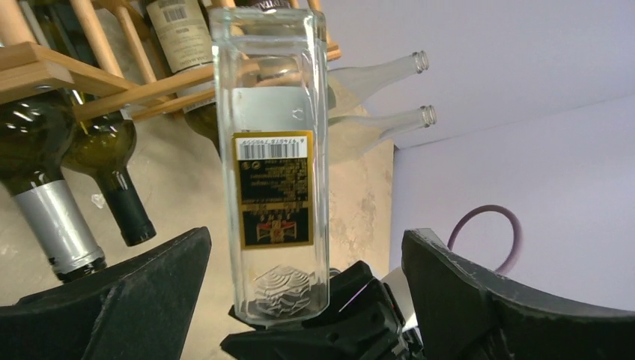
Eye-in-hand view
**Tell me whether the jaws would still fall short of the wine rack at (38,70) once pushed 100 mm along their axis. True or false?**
False

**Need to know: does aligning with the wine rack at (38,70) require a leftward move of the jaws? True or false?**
True

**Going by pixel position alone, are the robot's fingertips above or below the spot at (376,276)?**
Above

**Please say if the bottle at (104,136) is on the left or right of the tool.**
left

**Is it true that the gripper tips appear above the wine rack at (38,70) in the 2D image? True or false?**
False

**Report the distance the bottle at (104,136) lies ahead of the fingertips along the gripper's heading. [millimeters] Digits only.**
144

